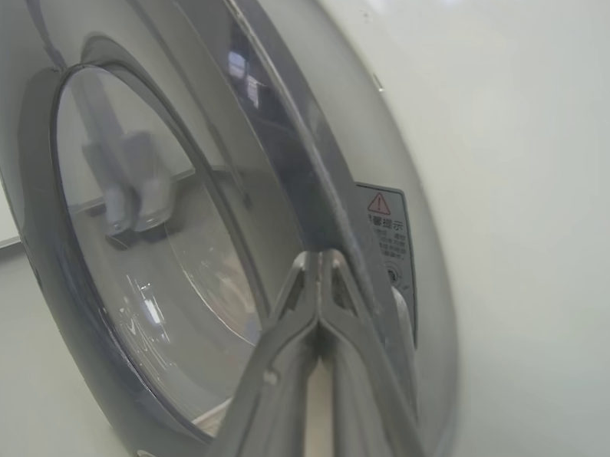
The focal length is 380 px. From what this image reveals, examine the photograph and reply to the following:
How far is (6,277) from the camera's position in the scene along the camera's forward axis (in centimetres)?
103.9

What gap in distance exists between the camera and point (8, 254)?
1133 mm

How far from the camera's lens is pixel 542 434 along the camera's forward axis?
152 millimetres

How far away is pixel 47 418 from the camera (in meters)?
0.707

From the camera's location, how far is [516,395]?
0.155m

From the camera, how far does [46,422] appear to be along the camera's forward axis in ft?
2.301

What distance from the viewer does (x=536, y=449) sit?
157 millimetres

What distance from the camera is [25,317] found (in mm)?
920
